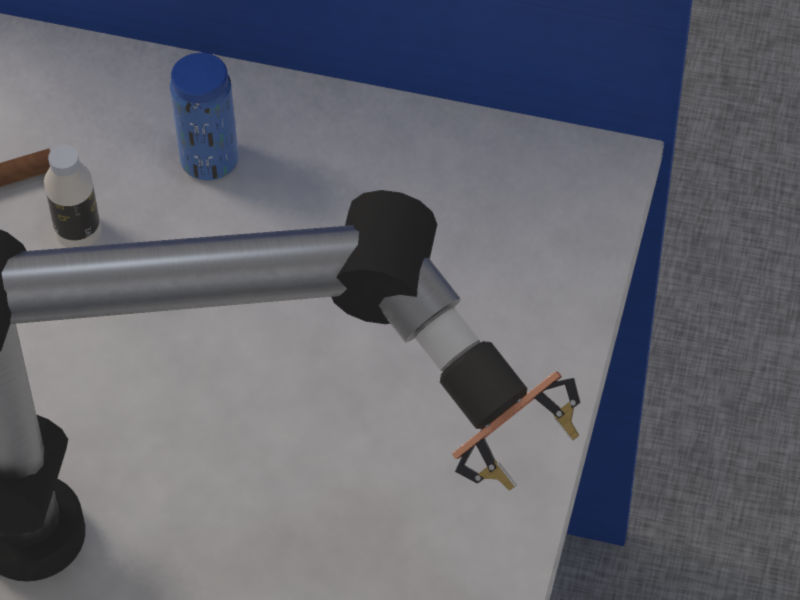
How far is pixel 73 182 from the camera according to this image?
8.336ft

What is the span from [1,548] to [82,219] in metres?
0.38

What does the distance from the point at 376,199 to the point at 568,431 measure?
0.26 m

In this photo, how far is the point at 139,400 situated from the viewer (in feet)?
8.23

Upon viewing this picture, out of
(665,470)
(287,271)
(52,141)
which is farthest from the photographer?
(665,470)

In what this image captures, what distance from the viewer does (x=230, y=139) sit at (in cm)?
262.8

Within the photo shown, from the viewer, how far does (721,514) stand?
3.44 m

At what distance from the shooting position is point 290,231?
2.14 m

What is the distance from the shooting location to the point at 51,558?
2.37 m

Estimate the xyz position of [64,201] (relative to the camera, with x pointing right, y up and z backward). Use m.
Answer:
(-0.342, 0.100, -2.552)

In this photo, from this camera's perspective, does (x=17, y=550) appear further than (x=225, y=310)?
No

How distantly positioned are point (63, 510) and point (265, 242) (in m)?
0.43

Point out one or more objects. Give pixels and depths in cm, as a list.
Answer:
- jar (204, 116): 257.3 cm

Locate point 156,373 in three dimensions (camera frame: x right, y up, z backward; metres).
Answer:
(-0.246, -0.074, -2.528)

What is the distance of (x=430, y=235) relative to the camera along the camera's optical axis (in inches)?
85.33

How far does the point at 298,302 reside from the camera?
2.58m

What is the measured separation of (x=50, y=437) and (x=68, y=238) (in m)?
0.35

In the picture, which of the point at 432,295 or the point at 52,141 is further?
the point at 52,141
